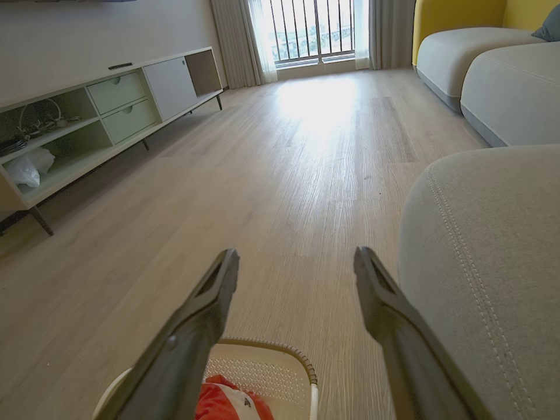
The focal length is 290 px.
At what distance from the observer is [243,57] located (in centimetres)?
329.6

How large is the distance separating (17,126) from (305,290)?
4.601ft

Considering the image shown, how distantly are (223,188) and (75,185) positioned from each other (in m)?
0.978

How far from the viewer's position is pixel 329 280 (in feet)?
2.390

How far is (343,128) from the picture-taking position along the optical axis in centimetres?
165.9

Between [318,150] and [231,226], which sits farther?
[318,150]

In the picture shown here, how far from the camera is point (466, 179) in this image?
14.75 inches

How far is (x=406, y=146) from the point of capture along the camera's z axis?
51.10 inches

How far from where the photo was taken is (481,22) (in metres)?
1.996

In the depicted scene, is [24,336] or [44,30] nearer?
[24,336]

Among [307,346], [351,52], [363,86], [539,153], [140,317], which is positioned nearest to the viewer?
[539,153]

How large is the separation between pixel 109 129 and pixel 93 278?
846mm

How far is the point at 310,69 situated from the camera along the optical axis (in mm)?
3323

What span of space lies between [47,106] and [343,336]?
61.21 inches

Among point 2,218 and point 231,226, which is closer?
point 231,226

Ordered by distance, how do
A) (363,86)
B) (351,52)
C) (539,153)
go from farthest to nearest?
(351,52)
(363,86)
(539,153)

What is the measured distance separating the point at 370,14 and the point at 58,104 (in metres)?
2.890

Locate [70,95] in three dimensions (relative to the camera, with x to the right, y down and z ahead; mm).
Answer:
(-955, -524, 1341)

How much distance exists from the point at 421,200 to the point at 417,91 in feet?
6.543

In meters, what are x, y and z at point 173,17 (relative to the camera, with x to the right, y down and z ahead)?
(-0.913, -1.652, 2.491)

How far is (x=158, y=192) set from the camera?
135.9 centimetres

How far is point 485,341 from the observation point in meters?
0.227

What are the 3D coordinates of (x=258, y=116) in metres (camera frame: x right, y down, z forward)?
(-0.163, -0.704, 2.204)
